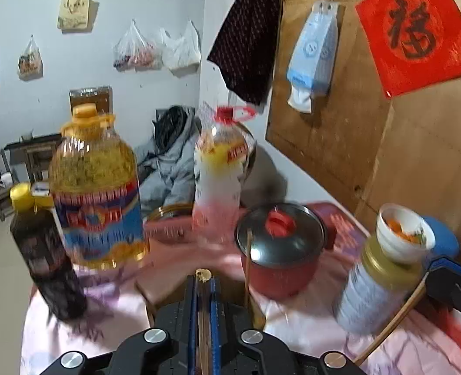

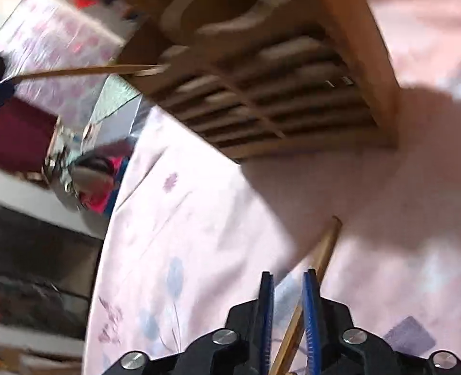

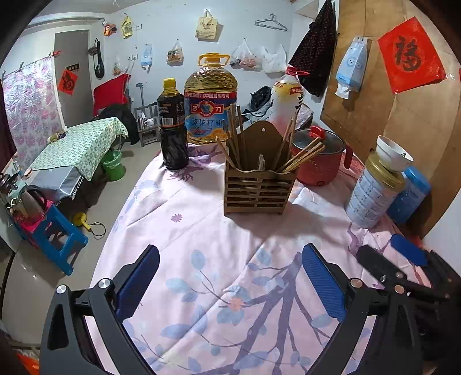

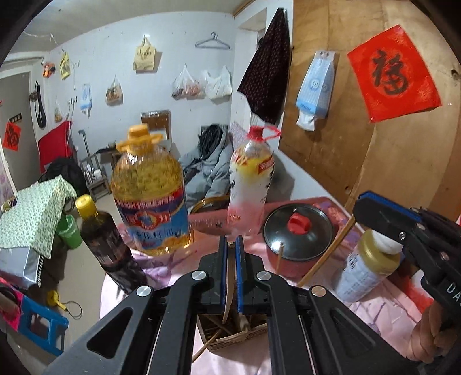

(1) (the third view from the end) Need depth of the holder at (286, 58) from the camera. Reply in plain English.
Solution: The holder at (286, 58) lies at roughly 0.121 m from the camera.
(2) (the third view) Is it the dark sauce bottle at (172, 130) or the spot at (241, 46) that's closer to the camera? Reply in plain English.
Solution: For the dark sauce bottle at (172, 130) versus the spot at (241, 46), closer to the camera is the dark sauce bottle at (172, 130).
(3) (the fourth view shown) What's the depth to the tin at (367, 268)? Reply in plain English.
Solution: The tin at (367, 268) appears at a camera distance of 0.282 m.
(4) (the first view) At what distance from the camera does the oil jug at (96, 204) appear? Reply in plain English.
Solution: From the lens, the oil jug at (96, 204) is about 0.397 m away.
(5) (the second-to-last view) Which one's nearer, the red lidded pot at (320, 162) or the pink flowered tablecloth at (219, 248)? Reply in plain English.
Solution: From the camera's viewpoint, the closer of the red lidded pot at (320, 162) and the pink flowered tablecloth at (219, 248) is the pink flowered tablecloth.
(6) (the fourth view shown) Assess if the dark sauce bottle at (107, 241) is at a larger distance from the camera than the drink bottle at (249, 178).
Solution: nope
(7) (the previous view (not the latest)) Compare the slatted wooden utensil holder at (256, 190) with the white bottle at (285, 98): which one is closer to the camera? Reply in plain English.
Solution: Of the two, the slatted wooden utensil holder at (256, 190) and the white bottle at (285, 98), the one nearest the camera is the slatted wooden utensil holder.
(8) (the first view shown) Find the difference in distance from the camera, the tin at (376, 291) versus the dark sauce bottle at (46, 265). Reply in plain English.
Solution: The tin at (376, 291) is more remote from the camera than the dark sauce bottle at (46, 265) by 0.066 m.
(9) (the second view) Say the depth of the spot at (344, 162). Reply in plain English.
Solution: The spot at (344, 162) has a depth from the camera of 0.176 m.
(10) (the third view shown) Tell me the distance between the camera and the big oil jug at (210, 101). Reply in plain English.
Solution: The z-distance from the camera to the big oil jug at (210, 101) is 0.456 m.
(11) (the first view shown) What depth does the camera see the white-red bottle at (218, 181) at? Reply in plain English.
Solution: The estimated depth of the white-red bottle at (218, 181) from the camera is 0.501 m.
